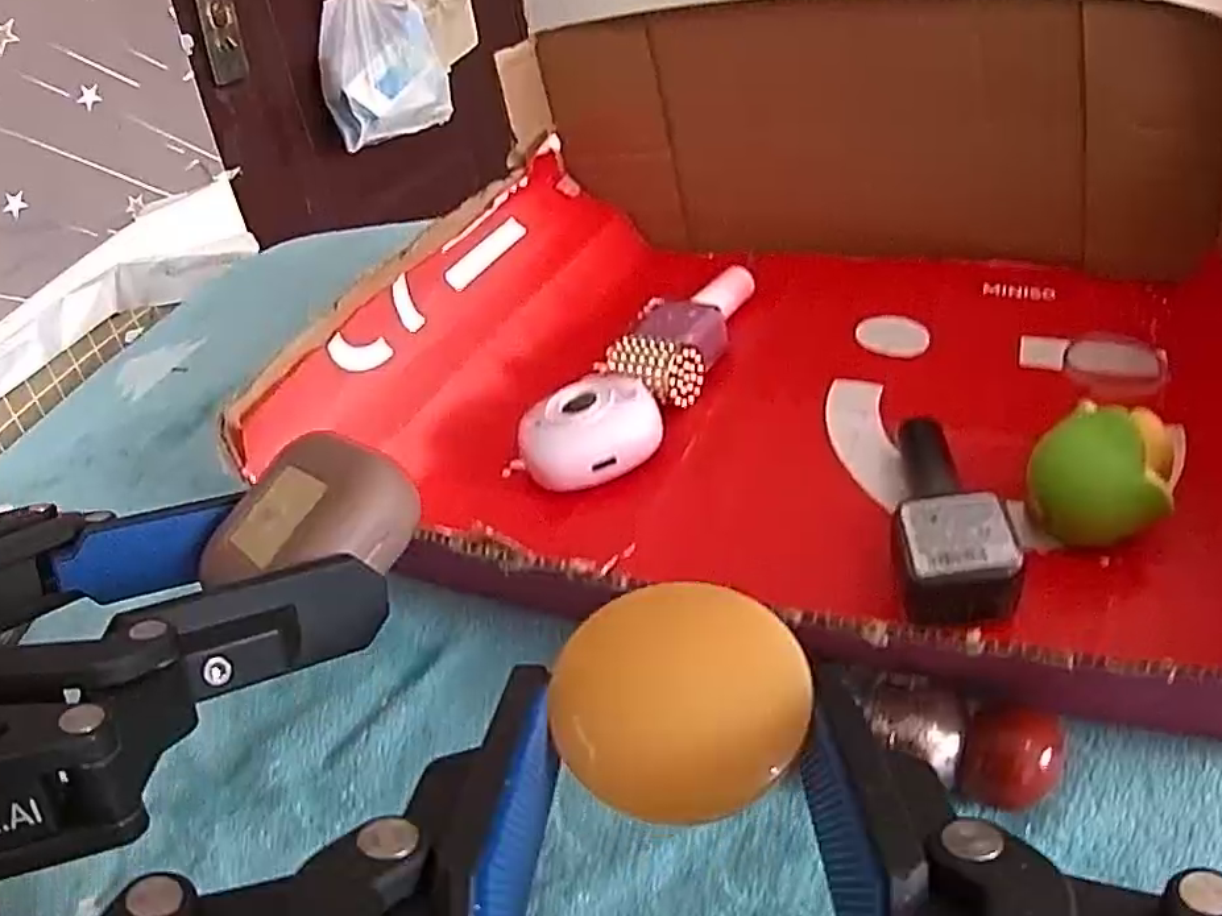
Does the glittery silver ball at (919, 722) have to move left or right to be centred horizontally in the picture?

Left.

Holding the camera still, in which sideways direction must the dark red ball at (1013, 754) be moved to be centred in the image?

Left.

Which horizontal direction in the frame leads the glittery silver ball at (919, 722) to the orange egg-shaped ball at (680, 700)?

Left.

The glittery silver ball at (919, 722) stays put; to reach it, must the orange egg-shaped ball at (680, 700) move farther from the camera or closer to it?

Farther.

